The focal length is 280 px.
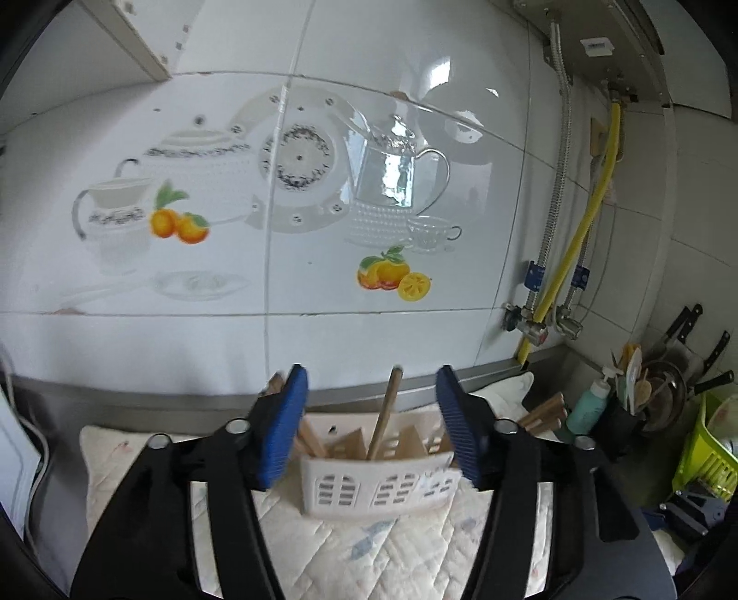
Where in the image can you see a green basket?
[705,457]

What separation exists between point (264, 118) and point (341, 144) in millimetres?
82

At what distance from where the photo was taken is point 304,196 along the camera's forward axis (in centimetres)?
25.9

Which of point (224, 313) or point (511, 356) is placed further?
point (511, 356)

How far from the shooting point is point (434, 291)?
36.2 centimetres

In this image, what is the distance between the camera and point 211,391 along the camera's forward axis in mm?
295

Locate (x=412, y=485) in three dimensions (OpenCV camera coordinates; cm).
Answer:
(4.3, 19.9, 25.3)

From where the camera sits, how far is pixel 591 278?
0.51 metres

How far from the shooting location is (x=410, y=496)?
26.4 centimetres

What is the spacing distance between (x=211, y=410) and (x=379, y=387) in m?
0.22

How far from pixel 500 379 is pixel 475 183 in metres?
0.34

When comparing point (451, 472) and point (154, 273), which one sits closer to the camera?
point (154, 273)

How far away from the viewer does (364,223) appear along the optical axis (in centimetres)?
29.3

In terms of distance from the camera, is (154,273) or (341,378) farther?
(341,378)

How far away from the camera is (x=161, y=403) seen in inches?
10.12

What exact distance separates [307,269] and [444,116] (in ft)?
0.78

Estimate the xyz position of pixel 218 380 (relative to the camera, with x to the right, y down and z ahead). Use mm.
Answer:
(-183, 97, 294)

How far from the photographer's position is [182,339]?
260 millimetres
